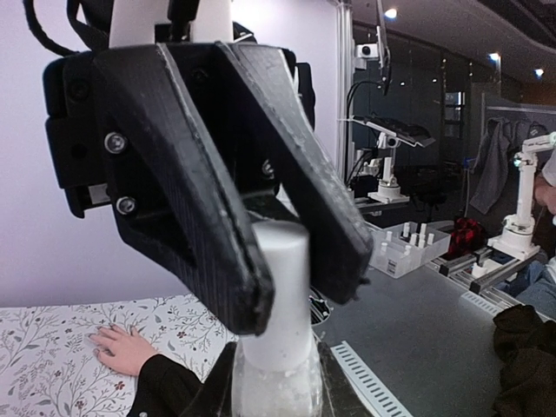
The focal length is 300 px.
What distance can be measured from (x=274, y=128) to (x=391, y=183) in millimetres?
1377

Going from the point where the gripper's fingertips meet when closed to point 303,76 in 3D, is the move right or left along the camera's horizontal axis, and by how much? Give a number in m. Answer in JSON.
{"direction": "right", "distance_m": 0.044}

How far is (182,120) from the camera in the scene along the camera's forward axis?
60 mm

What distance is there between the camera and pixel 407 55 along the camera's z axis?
11.556 ft

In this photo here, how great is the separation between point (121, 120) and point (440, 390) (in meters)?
0.505

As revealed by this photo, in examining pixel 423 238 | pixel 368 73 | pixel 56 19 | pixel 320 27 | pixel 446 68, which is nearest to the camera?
pixel 56 19

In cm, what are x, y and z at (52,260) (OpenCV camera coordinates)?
(-53.3, 13.3, 56.2)

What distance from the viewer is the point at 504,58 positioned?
3.282 metres

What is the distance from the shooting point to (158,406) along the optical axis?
1.075 feet

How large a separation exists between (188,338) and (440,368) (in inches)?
17.66

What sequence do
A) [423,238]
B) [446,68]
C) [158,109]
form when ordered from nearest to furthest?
[158,109] → [423,238] → [446,68]

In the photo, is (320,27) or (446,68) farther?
(446,68)

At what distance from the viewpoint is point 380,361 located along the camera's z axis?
1.403 feet

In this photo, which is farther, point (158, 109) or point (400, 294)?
point (400, 294)

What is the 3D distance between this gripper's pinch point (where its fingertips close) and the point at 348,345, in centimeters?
45.0

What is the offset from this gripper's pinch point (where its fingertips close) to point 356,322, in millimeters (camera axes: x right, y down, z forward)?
(160, 182, 445)

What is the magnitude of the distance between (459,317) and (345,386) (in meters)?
0.609

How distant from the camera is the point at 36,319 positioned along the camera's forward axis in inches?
18.81

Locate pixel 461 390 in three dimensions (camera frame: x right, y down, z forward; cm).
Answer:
(28.9, 28.8, 33.2)

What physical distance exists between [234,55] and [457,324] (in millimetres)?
633

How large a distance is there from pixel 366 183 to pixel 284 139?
1387mm

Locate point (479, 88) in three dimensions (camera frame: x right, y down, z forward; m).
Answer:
(3.407, -1.934, 3.854)

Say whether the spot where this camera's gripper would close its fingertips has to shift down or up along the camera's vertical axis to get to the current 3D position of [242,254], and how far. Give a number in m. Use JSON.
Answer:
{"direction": "up", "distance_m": 0.043}

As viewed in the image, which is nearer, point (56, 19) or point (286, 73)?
point (286, 73)

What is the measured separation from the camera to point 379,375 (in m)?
0.395

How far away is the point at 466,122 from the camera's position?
4010 mm

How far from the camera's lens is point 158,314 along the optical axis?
559 millimetres
